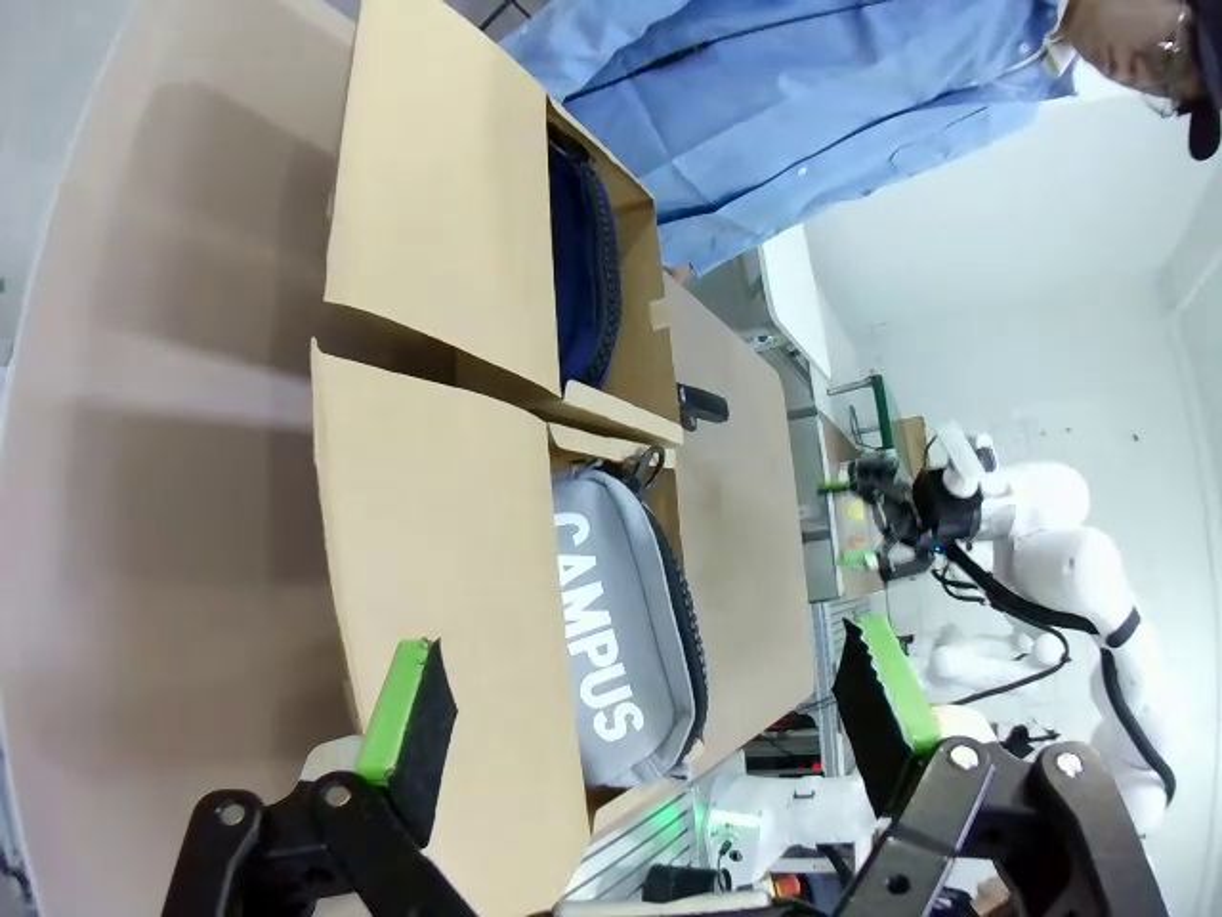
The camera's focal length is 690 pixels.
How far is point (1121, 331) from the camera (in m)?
2.612
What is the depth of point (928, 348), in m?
3.217
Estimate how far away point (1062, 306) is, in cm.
280.8
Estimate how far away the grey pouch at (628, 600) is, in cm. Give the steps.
Actual size ≈ 18.9 cm
Opposite edges: (612, 471), (652, 781)
Size in pixels = √((652 − 612)² + (781 − 471)²) = 313 px
Distance from the camera = focal length × actual size / size in pixels = 690 × 18.9 / 313 = 41.7 cm
